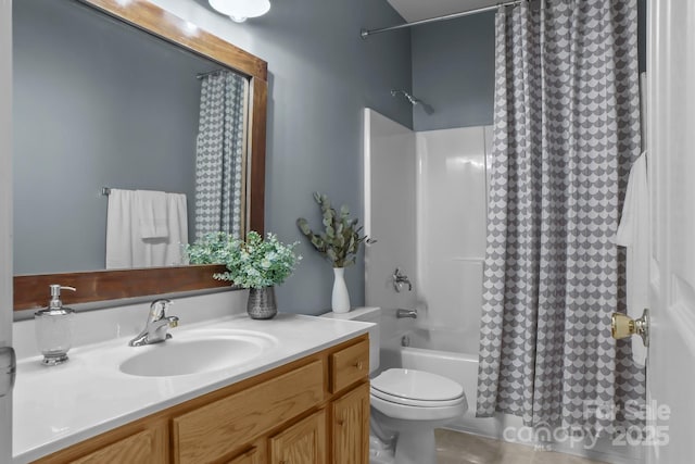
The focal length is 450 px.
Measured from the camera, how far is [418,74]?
3381 millimetres

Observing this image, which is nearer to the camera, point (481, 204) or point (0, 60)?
point (0, 60)

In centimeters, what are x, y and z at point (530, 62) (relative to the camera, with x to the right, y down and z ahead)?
(100, -93, 249)

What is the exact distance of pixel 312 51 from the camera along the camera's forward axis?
2217 mm

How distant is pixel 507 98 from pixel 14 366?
2600mm

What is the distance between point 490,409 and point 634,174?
139 cm

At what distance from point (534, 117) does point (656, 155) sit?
2.02 meters

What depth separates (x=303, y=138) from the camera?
84.8 inches

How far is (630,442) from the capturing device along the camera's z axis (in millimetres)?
2301

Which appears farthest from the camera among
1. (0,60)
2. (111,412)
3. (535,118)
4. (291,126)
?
(535,118)

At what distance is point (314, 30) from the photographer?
2.24 meters

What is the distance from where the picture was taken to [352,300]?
2531mm

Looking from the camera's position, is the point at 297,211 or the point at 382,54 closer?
the point at 297,211

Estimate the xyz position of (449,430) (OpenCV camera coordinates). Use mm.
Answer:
(601, 1176, 2691)

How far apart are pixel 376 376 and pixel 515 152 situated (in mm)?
1431

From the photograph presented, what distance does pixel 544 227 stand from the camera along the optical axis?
238cm

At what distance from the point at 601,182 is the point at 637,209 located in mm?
416

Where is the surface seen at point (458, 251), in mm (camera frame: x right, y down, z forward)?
(789, 139, 3223)

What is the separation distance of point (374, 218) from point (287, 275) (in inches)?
44.2

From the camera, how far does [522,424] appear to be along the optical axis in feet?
8.27

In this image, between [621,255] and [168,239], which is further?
[621,255]

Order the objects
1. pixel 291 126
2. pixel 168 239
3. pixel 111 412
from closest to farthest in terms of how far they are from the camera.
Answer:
pixel 111 412 → pixel 168 239 → pixel 291 126

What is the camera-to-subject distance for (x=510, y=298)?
2508 millimetres
